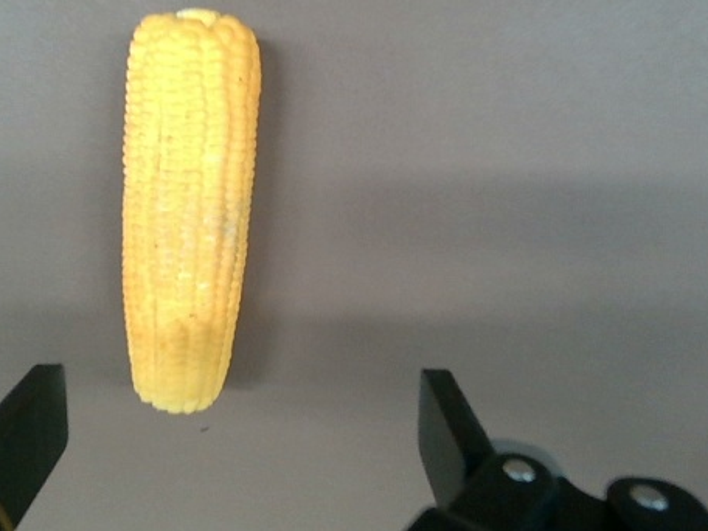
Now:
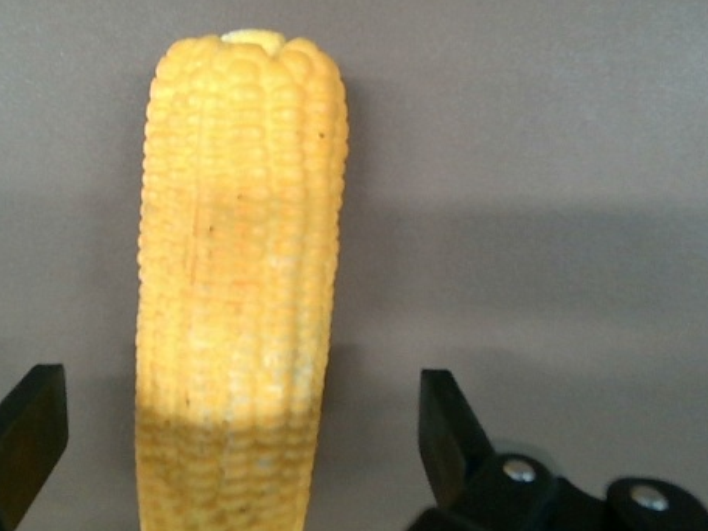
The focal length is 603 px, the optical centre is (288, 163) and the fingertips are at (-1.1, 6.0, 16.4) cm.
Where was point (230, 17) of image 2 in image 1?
out of view
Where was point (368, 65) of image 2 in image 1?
[283, 32]
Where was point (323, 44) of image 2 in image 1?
[248, 16]
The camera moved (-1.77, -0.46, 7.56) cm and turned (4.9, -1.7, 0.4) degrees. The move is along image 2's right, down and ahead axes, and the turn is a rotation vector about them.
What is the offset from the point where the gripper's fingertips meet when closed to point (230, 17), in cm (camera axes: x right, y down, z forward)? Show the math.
Same point in image 1: out of view, so can't triangulate
Depth by eye ≈ 17.6 cm
Right of the camera = (x - centre x) × depth / focal length = (230 - 288) × 17.6 / 603 = -1.7 cm
Down from the camera = (y - centre y) × depth / focal length = (17 - 163) × 17.6 / 603 = -4.3 cm
From the fingertips = (right, down, depth) - fingertips = (-1.7, -4.3, 17.6) - (-1.1, 6.0, 16.4) = (-0.6, -10.3, 1.2) cm
Is that point where the fingertips would close? no
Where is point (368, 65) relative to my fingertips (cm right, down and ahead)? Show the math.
Same point in image 1: (283, 32)
Lens distortion: small
With the camera's turn undone = (283, 32) rotated by (-4.9, 1.7, -0.4) degrees = (300, 85)
Disparity in x = 300 - 368 = -68 px
Pixels from centre = 300 - 288 = 12 px
Depth = (focal length × move right - pixels from centre × move ahead) / disparity = (603 × (-1.77) - 12 × 7.56) / (-68) = (-1067.31 - 90.72) / (-68) = -1158.03 / (-68) = 17.0 cm
Right of the camera = (x - centre x) × depth / focal length = (368 - 288) × 17.0 / 603 = 2.3 cm
Down from the camera = (y - centre y) × depth / focal length = (65 - 163) × 17.0 / 603 = -2.8 cm
From the fingertips = (right, down, depth) - fingertips = (2.3, -2.8, 17.0) - (-1.1, 6.0, 16.4) = (3.4, -8.8, 0.6) cm
Is that point where the fingertips would close? no
